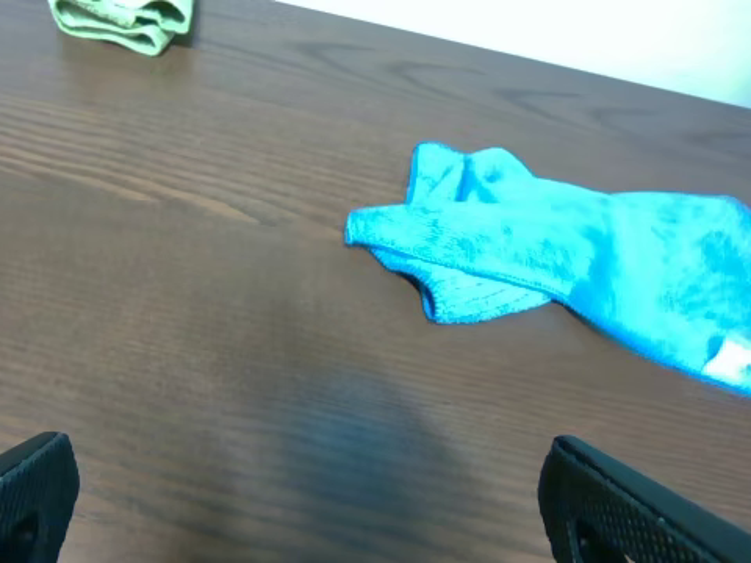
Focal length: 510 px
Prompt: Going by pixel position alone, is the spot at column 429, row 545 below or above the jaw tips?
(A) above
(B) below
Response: (B)

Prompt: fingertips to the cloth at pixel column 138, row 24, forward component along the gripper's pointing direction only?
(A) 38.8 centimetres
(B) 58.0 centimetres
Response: (A)

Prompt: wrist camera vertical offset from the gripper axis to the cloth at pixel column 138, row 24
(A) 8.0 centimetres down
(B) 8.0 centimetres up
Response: (B)

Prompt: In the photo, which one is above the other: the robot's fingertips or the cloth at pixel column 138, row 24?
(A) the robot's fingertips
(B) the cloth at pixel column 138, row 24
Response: (B)

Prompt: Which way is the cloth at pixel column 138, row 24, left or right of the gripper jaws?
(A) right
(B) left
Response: (B)

